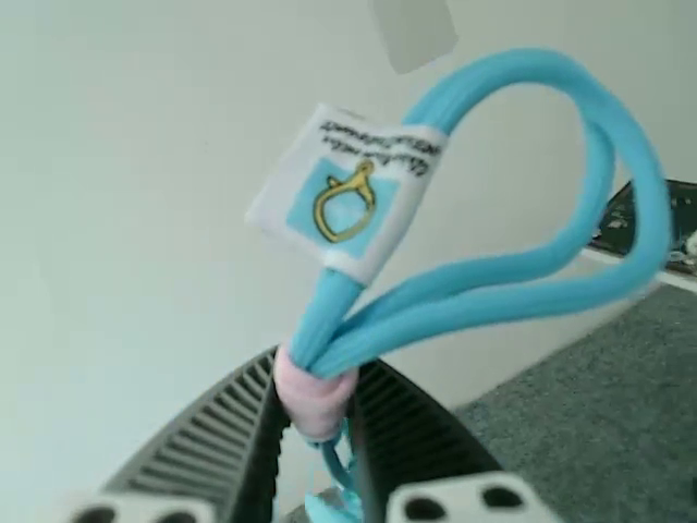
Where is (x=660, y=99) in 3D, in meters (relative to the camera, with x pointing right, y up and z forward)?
(0.287, 0.153, 0.451)

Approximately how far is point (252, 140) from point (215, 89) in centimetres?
4.5

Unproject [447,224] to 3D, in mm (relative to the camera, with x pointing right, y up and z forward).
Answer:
(93, 38, 455)

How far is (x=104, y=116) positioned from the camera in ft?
1.217

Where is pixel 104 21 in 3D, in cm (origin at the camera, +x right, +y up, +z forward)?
(-17.5, 17.6, 35.4)

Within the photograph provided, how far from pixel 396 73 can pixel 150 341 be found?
1.022 ft

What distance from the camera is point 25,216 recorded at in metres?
0.384

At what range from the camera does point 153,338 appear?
43.8 centimetres

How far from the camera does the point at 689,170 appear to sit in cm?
48.6

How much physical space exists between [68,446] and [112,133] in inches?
11.54

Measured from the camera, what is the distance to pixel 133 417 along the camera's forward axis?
1.528 ft

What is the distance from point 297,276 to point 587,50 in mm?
315

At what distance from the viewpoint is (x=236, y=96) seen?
1.242 feet

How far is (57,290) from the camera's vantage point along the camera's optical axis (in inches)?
15.90

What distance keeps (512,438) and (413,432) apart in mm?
407

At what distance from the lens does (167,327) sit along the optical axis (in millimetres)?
437

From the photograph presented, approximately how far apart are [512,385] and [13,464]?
0.482 m

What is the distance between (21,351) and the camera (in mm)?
414
